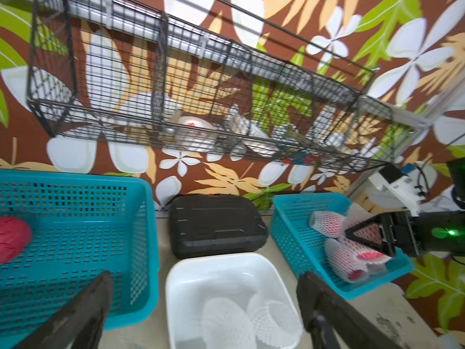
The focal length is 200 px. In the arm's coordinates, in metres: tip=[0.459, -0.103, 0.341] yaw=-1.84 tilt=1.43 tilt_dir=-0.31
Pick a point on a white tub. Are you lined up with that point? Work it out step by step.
White tub: at (170, 287)
Spot straight below the gripper: below the picture
Offset right in the picture ~ 0.020 m
Offset up in the picture ~ 0.126 m
Picture right, in the arm's axes = (cos(yaw), sin(yaw)) = (cos(-1.84), sin(-1.84)) = (-0.266, -0.964)
Picture up, in the arm's axes = (-sin(yaw), cos(yaw)) = (0.964, -0.266)
Move = offset right * picture right + offset up * picture up = 0.020 * (-0.266, -0.964) + 0.126 * (0.964, -0.266) = (0.116, -0.053) m
New position = tip + move = (0.459, -0.103) + (0.116, -0.053) = (0.575, -0.156) m
Distance to move = sqrt(0.116**2 + (-0.053)**2) = 0.128 m
Lined up (within 0.02 m)? 0.128 >= 0.02, so no
